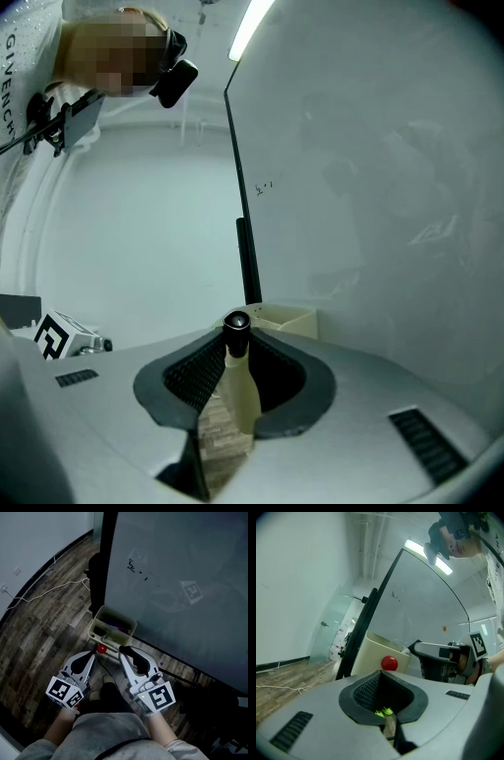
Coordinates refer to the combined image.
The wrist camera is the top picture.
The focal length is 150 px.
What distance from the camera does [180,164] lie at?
168.3 cm

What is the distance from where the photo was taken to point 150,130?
1594 mm

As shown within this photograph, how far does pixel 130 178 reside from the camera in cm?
138.0

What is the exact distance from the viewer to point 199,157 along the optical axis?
1.812 meters

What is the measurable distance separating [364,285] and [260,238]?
17.1 centimetres

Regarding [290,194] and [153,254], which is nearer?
[290,194]

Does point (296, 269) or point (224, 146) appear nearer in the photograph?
point (296, 269)

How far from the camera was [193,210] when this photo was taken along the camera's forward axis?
1.626 m

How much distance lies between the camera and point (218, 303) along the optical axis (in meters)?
1.512

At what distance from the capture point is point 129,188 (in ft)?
4.456

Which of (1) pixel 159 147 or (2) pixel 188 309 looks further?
(1) pixel 159 147

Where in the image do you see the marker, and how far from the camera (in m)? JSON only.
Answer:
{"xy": [238, 390], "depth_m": 0.101}

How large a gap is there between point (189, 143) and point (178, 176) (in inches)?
26.31

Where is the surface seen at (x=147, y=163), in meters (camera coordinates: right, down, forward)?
(-1.350, -1.191, 1.501)

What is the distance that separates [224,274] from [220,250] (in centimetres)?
27.2

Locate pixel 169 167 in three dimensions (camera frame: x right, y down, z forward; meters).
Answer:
(-1.062, -1.113, 1.610)

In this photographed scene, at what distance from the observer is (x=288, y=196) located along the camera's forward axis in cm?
19.5

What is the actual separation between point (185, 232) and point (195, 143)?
1446 millimetres
